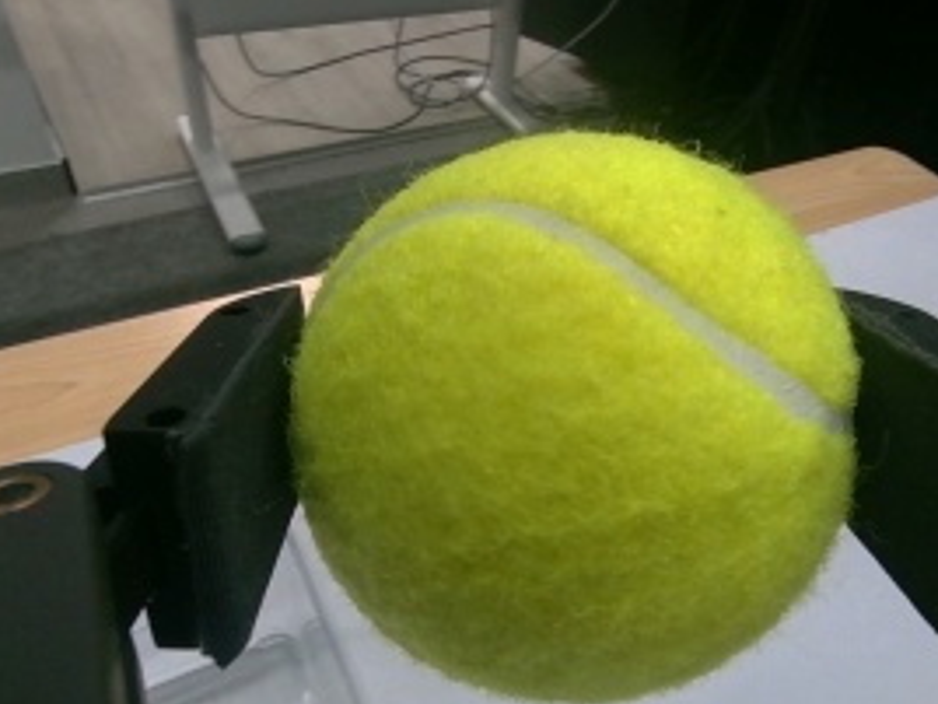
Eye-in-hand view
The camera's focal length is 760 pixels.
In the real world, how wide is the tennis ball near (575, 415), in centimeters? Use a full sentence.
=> From the image, the width of the tennis ball near (575, 415) is estimated at 6.7 centimeters.
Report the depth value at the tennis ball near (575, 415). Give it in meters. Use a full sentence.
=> The distance between the lens and the tennis ball near (575, 415) is 0.078 meters.
